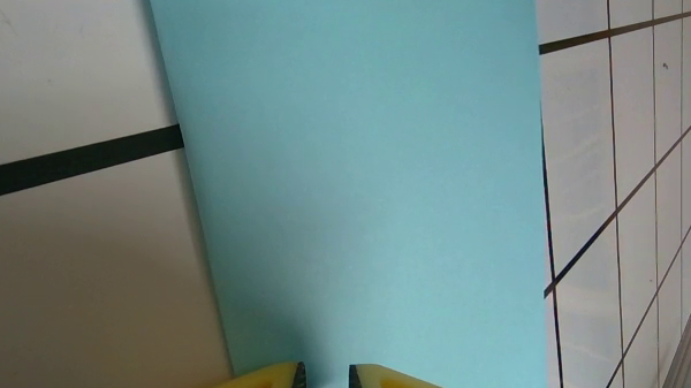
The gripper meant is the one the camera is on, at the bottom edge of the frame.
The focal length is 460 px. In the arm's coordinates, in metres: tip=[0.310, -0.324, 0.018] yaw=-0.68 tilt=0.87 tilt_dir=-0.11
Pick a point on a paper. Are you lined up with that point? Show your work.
Paper: at (357, 169)
Where the gripper would land if lowered vertically: (297, 372)
Gap right in the image ≈ 0.018 m
Gap up in the image ≈ 0.045 m
Image right, in the arm's axes = (cos(yaw), sin(yaw)) = (cos(-0.68), sin(-0.68)) = (0.778, -0.629)
Image up, in the arm's axes = (-sin(yaw), cos(yaw)) = (0.629, 0.778)
Move = gap right · image right + gap up · image up = 0.018 · (0.778, -0.629) + 0.045 · (0.629, 0.778) = (0.042, 0.024) m
Goal = tip + move = (0.310, -0.324) + (0.042, 0.024) = (0.352, -0.300) m
Length of the move = √(0.042² + 0.024²) = 0.048 m
Lined up (within 0.02 m)? 0.048 ≥ 0.02, so no
